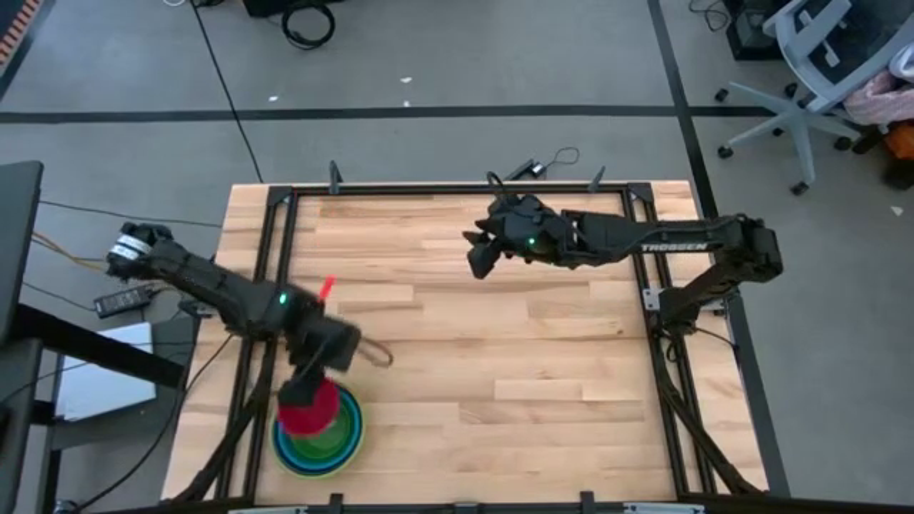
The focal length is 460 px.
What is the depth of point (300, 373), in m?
0.802
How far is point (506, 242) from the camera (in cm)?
77.1
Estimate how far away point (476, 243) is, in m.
0.760
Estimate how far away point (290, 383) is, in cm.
77.9
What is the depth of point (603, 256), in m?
0.673
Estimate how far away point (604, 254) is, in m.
0.675
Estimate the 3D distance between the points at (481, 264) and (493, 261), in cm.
3.0
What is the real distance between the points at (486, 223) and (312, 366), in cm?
40.6
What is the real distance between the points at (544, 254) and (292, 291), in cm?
39.8
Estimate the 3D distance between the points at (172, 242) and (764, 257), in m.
0.879
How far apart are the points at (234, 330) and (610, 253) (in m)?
0.726
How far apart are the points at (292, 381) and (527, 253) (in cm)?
45.8
